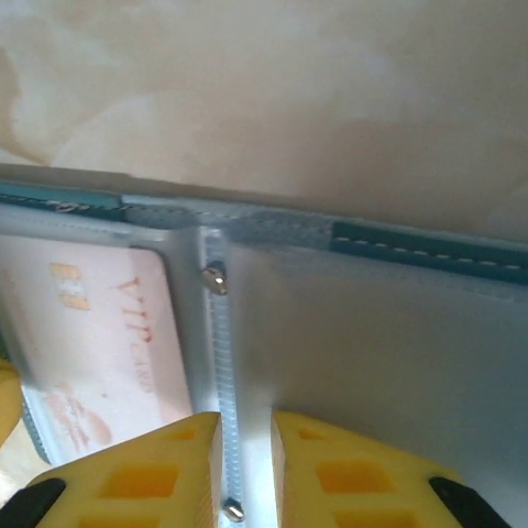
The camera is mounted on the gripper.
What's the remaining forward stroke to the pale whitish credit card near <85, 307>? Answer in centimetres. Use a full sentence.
The remaining forward travel before the fingers are even with the pale whitish credit card near <85, 307> is 1.6 cm.
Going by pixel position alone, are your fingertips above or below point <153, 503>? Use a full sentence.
In the photo, the fingertips are above point <153, 503>.
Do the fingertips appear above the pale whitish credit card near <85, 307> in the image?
No.
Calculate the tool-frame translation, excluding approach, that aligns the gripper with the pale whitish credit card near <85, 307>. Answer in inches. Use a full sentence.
To line the gripper up with the pale whitish credit card near <85, 307> in its own frame, it should move 1.5 in left and 0.9 in up.
